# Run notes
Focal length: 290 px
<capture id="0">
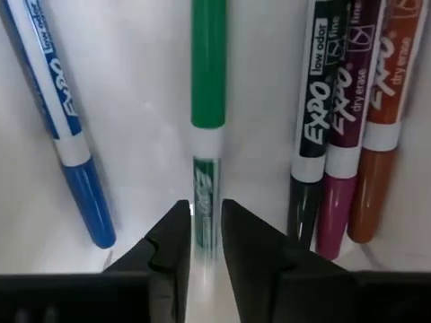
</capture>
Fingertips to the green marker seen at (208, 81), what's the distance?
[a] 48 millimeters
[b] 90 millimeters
a
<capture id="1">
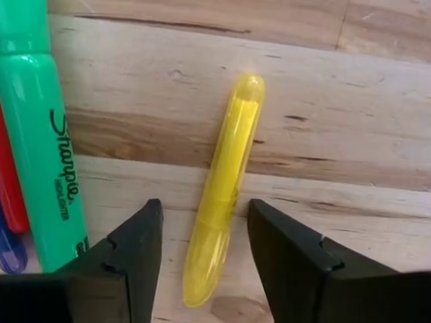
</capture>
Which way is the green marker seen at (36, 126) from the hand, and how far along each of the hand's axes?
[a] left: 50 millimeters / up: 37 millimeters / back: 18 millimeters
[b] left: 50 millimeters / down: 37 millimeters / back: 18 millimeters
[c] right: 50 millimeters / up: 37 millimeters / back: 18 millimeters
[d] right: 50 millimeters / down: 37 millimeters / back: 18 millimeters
a
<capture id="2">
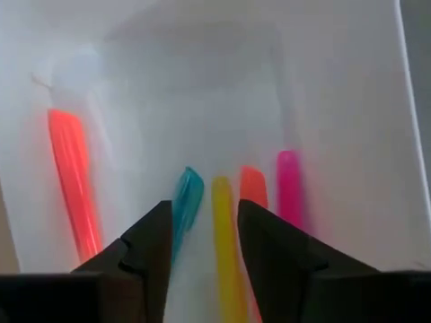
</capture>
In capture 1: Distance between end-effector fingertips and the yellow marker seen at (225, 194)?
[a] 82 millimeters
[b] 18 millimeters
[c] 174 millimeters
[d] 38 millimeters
b
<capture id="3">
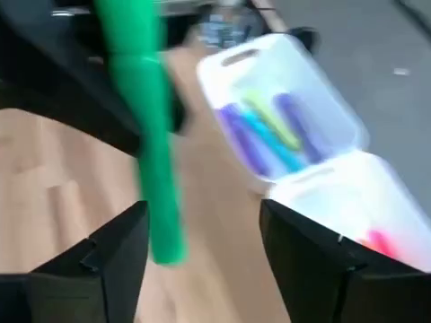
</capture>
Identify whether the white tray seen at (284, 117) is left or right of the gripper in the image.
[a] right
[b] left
a
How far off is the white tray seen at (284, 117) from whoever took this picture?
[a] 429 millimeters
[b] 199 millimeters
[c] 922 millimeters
a
